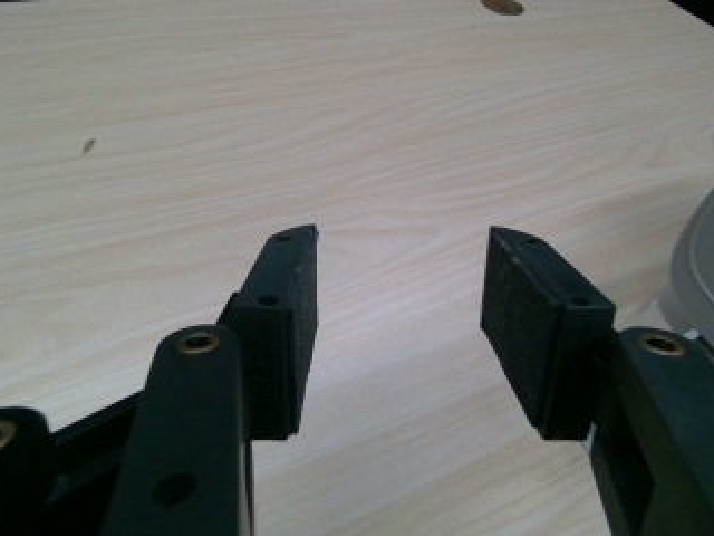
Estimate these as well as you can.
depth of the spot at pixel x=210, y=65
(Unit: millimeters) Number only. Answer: 397
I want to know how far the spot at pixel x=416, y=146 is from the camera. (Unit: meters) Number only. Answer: 0.360
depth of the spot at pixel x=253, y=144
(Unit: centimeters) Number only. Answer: 34.3
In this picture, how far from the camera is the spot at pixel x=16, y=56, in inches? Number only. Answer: 14.8
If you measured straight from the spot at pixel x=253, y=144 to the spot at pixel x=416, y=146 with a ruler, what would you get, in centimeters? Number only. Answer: 11.8
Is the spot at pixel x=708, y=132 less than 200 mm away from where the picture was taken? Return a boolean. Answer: False
